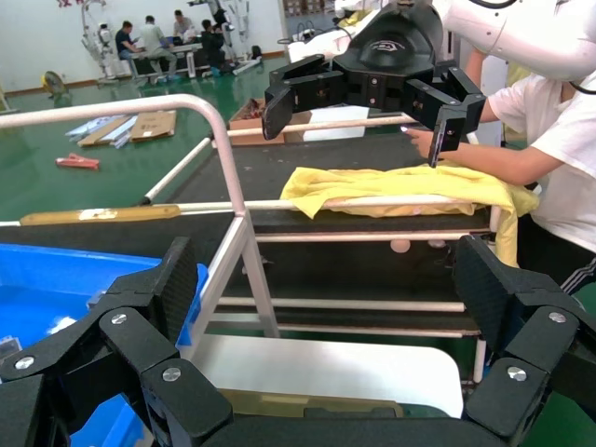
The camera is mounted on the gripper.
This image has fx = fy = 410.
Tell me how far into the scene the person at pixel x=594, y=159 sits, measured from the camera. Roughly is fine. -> 1.0 m.
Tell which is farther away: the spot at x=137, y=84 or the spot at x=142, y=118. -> The spot at x=137, y=84.
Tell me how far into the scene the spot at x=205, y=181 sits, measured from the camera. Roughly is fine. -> 1.5 m.
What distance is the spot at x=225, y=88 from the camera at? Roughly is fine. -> 6.4 m.
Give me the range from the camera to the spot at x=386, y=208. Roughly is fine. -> 1.1 m.
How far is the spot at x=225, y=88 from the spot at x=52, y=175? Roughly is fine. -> 3.0 m.
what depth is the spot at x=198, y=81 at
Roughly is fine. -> 6.9 m.
